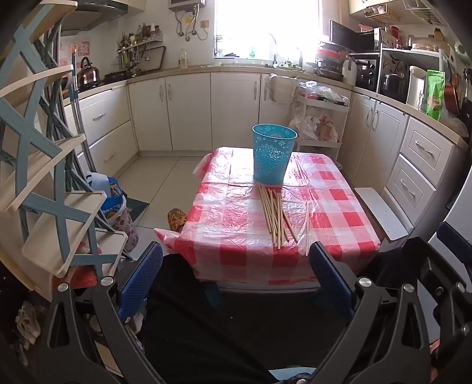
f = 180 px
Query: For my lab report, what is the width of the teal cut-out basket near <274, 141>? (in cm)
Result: 10.8 cm.
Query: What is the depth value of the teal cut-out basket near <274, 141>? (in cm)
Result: 46.0 cm.
